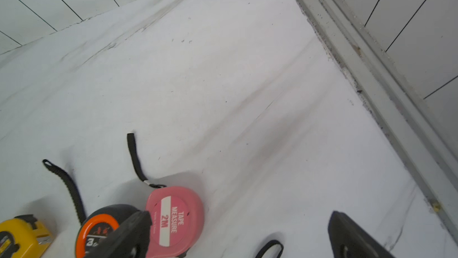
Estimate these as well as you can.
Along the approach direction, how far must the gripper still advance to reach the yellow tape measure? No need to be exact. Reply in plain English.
5 cm forward.
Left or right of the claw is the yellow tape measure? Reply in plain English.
Hmm, left.
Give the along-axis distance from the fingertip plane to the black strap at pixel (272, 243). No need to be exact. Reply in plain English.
Roughly 5 cm ahead of the tips.
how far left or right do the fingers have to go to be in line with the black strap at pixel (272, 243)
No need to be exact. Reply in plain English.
About 3 cm right.
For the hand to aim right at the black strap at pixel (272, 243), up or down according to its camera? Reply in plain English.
Shift down, then it points at the black strap at pixel (272, 243).
